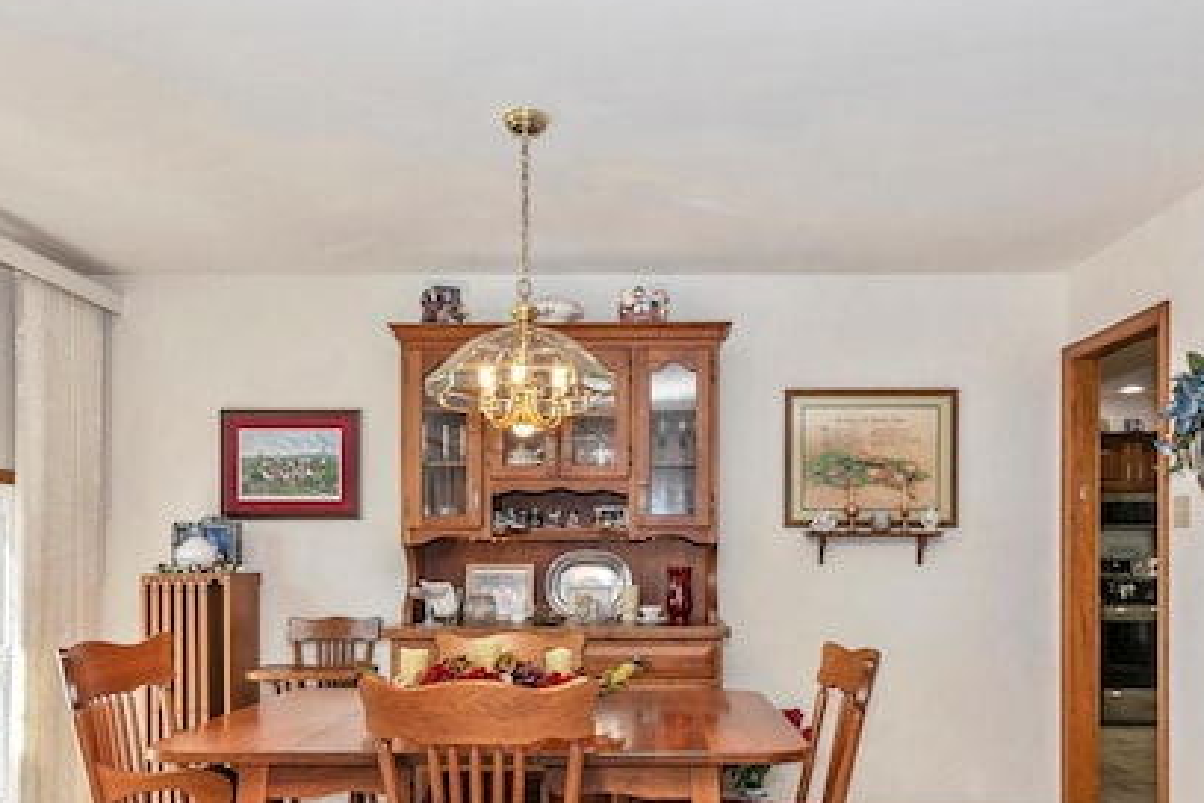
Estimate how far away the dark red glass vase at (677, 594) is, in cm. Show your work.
Edge pixels: (679, 564), (679, 624)
Actual span ≈ 26.2 cm
Apparent span = 624 − 564 = 60 px
Focal length ≈ 1060 px
Depth = focal length × actual span ÷ apparent span = 1060 × 26.2 ÷ 60 = 462.9 cm
